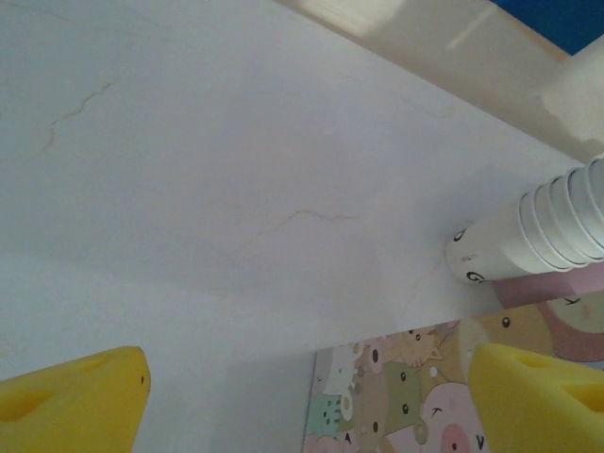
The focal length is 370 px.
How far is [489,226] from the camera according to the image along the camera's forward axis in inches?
15.26

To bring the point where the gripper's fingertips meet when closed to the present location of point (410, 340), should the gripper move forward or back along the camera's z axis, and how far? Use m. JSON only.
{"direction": "forward", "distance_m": 0.128}

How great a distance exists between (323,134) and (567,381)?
15.34 inches

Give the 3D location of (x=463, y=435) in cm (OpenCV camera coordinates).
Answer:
(7.5, 9.7, 17.0)

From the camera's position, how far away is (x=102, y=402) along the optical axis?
0.246 feet

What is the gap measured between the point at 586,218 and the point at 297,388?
0.274m

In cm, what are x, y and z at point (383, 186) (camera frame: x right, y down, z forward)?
(9.8, -4.8, 44.8)

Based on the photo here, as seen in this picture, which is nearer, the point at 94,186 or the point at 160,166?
the point at 94,186

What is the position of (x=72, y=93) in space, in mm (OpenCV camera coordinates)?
(-199, -114, 318)

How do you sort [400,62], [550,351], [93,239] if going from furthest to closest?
[400,62] > [93,239] > [550,351]

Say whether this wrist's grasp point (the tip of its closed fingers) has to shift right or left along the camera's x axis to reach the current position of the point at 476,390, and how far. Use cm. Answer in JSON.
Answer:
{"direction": "right", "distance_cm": 4.2}

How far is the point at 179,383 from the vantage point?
0.273 meters

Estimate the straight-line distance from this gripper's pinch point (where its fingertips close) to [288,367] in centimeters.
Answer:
23.7

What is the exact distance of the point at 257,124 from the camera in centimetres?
39.6

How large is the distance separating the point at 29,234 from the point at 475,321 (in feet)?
0.980

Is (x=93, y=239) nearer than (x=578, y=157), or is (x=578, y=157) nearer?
(x=93, y=239)

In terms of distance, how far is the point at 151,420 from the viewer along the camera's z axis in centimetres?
25.7

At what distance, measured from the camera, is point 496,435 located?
0.082 m

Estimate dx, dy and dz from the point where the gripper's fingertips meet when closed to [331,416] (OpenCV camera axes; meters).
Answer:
(0.020, 0.106, 0.178)

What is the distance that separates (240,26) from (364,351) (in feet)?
1.268

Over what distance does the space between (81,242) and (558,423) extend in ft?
0.996

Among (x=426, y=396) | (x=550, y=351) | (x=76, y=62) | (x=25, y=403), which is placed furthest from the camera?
(x=76, y=62)

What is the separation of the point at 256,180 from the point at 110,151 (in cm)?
13.1

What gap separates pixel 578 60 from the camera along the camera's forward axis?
547 mm

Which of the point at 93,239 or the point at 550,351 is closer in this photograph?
the point at 550,351

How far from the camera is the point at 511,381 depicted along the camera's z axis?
0.076 meters

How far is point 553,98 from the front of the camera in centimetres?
61.1
